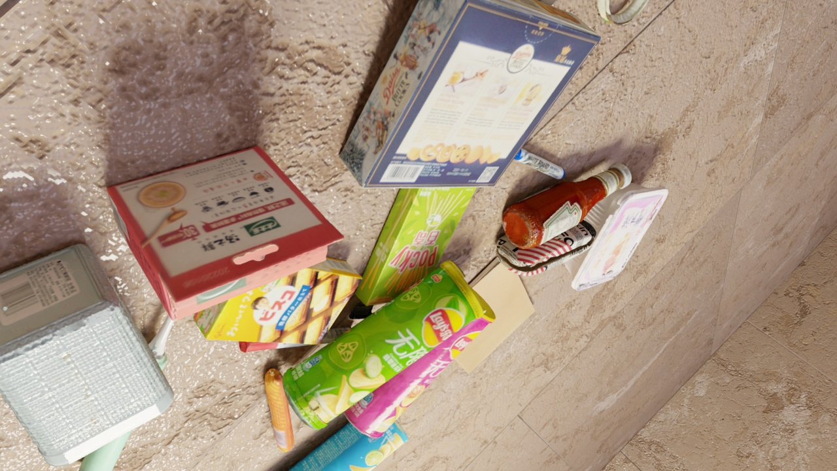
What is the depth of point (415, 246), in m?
0.625
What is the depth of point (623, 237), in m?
0.876
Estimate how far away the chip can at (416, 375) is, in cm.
73.1
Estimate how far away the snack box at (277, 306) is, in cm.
55.6
